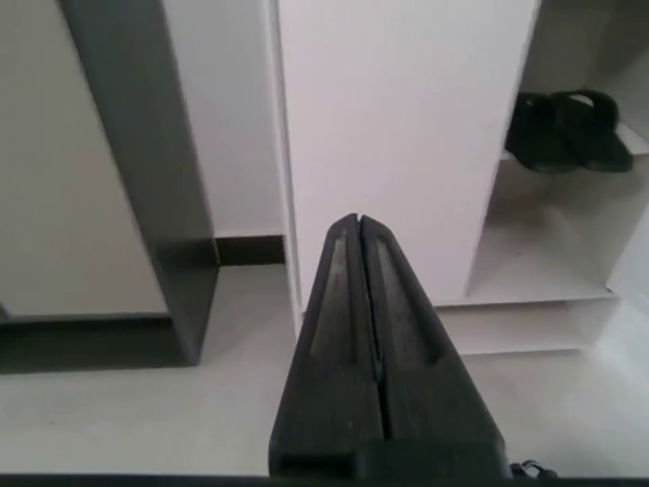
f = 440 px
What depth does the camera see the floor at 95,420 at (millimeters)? 684 millimeters
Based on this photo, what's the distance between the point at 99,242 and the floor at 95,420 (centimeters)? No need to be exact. 30 centimeters
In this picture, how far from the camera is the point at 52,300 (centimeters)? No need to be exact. 64 centimeters
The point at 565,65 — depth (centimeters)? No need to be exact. 71 centimeters
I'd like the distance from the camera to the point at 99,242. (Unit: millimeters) 577 millimeters
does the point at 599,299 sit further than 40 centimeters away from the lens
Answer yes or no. yes
